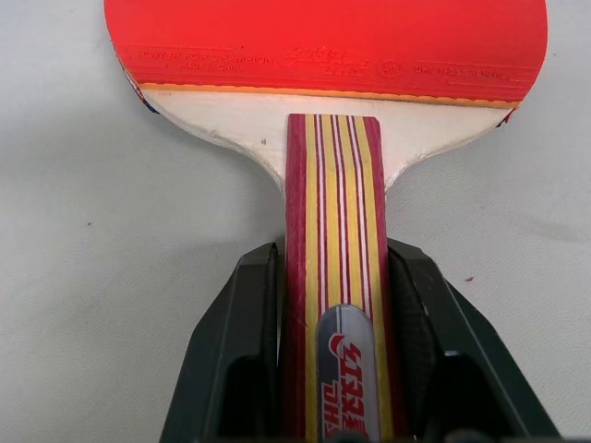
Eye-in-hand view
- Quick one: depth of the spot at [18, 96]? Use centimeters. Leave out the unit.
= 12.2
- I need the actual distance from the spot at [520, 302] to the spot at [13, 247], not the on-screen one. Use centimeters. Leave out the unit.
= 14.8
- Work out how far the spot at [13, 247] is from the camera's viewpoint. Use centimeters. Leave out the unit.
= 10.3
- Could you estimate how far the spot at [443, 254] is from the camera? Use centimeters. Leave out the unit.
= 11.0
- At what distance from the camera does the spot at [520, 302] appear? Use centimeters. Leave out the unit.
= 10.6
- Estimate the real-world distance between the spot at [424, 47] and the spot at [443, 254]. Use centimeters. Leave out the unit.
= 6.5
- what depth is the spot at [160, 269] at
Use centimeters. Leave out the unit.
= 10.3
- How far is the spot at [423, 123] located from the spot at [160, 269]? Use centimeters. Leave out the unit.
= 8.8
